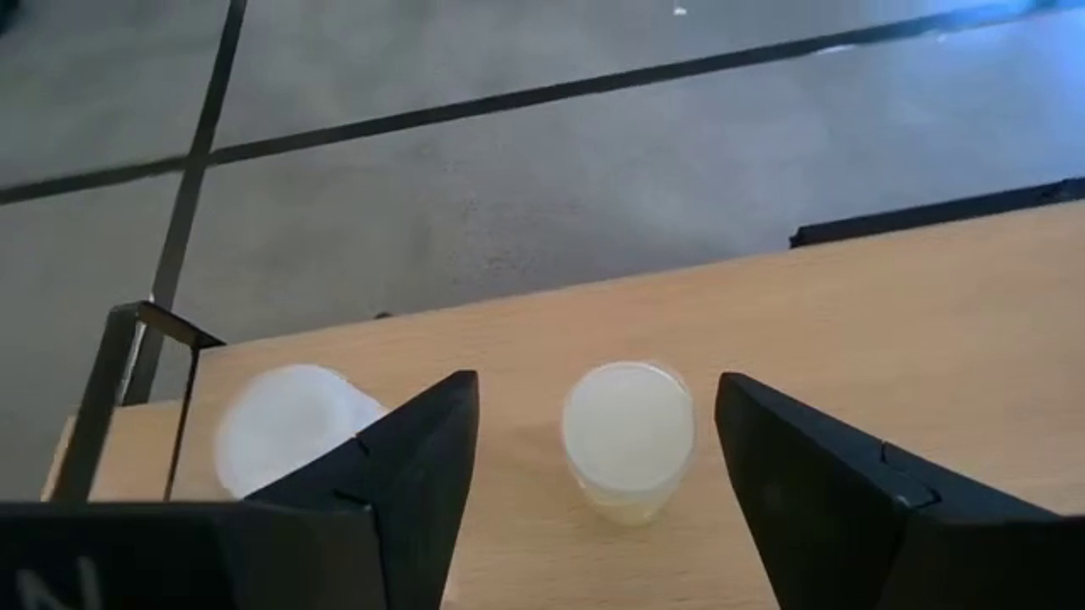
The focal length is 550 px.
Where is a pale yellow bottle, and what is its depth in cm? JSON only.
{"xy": [628, 434], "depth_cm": 10.6}
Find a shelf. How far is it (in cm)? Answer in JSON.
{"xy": [882, 322], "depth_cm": 17.3}
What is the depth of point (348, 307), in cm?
136.8
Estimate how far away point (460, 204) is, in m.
1.482
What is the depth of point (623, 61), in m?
1.700
